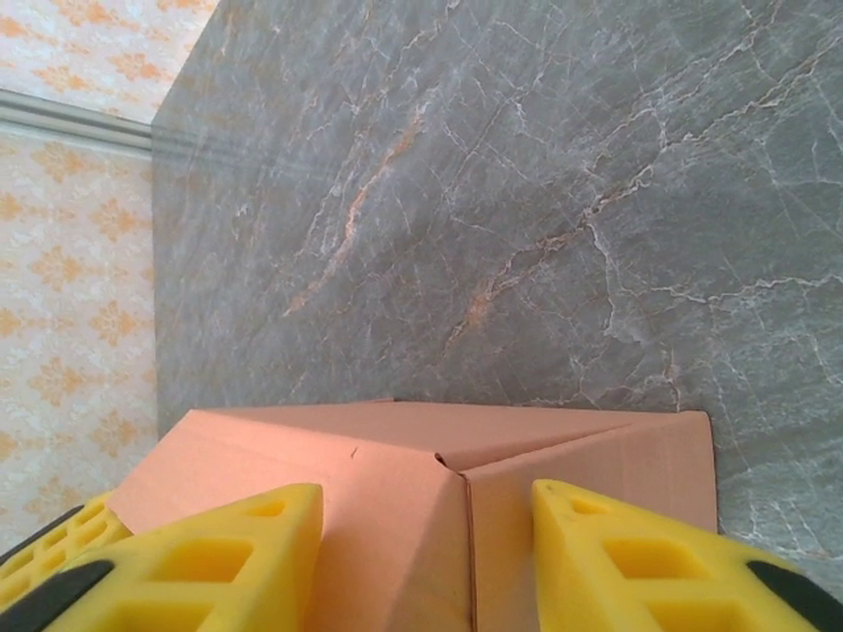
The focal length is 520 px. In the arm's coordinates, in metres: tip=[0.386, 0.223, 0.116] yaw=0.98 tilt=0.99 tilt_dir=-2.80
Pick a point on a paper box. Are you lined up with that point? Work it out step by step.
Paper box: at (426, 481)
Going straight down, the gripper lands at: (428, 505)
Offset right in the picture ~ 0.008 m
Offset up in the picture ~ 0.006 m
Picture right, in the arm's axes = (cos(yaw), sin(yaw)) = (cos(0.98), sin(0.98)) = (0.557, 0.830)
Picture up, in the arm's axes = (-sin(yaw), cos(yaw)) = (-0.830, 0.557)
Move = offset right * picture right + offset up * picture up = 0.008 * (0.557, 0.830) + 0.006 * (-0.830, 0.557) = (-0.001, 0.010) m
Goal = tip + move = (0.386, 0.223) + (-0.001, 0.010) = (0.385, 0.233) m
Length of the move = sqrt((-0.001)**2 + 0.010**2) = 0.010 m
Lined up (within 0.02 m)? 0.010 < 0.02, so yes
